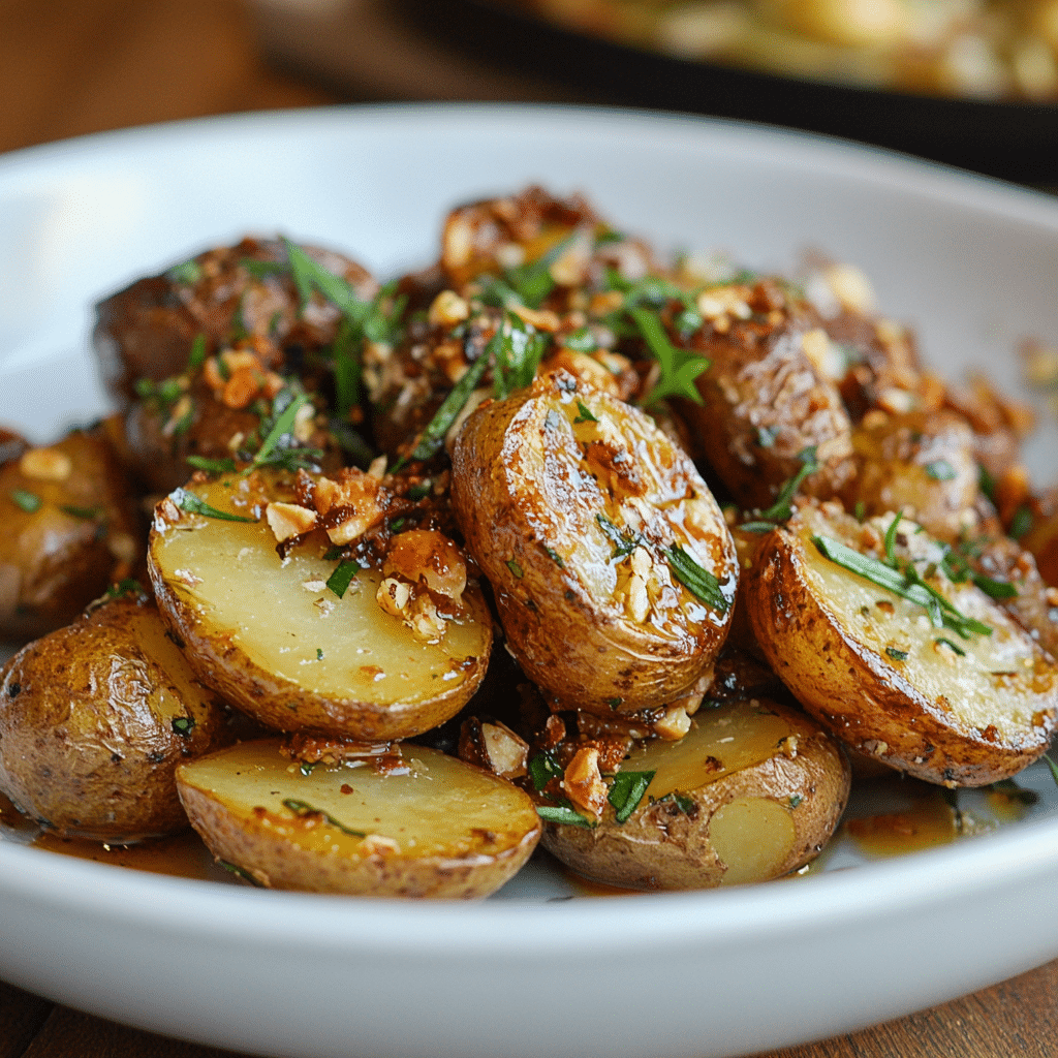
Measured from the camera, the green herb garnish at (900, 585) is 10.4 in away.
The camera is separated from the halved potato at (361, 822) by 9.2 in.
From the green herb garnish at (900, 585) to the chopped nut at (585, 782) it is 2.2 in.
